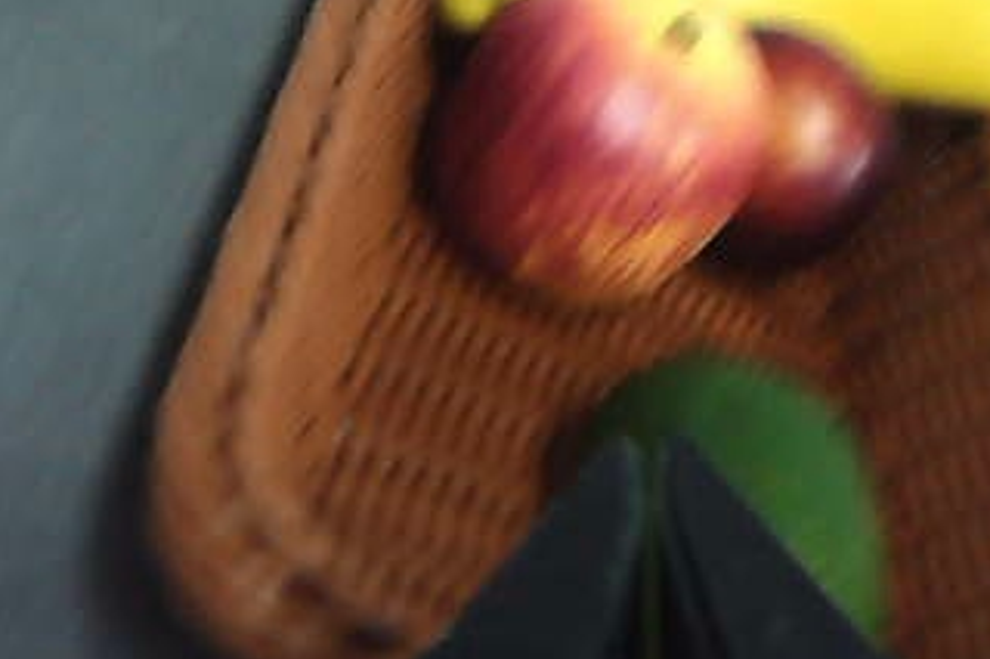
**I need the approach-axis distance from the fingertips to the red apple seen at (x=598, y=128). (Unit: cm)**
approx. 16.7 centimetres

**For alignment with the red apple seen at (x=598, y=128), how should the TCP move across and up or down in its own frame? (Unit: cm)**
left: 1.2 centimetres, then down: 2.8 centimetres

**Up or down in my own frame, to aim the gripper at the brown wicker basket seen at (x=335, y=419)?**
down

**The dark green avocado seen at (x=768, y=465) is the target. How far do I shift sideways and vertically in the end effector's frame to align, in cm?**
right: 2.0 centimetres, then down: 7.0 centimetres

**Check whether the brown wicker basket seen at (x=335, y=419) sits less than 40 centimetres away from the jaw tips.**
yes

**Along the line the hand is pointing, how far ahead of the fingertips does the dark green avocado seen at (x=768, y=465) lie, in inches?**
approx. 4.3 inches

